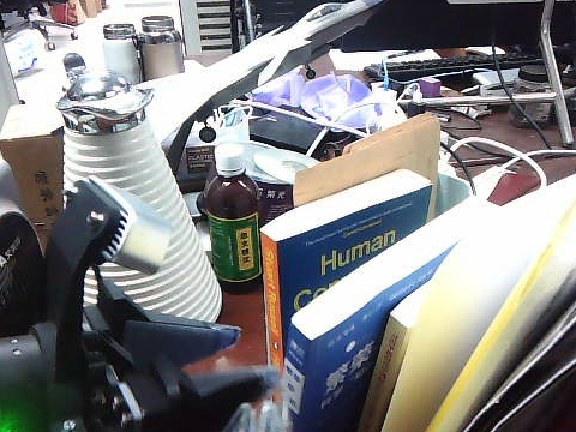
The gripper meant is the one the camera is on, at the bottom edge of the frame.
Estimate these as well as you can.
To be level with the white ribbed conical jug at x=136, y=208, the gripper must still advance 0.126 metres.
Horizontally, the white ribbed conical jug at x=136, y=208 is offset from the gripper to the left.
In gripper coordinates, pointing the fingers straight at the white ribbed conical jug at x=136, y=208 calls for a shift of 0.062 metres left and 0.035 metres down.
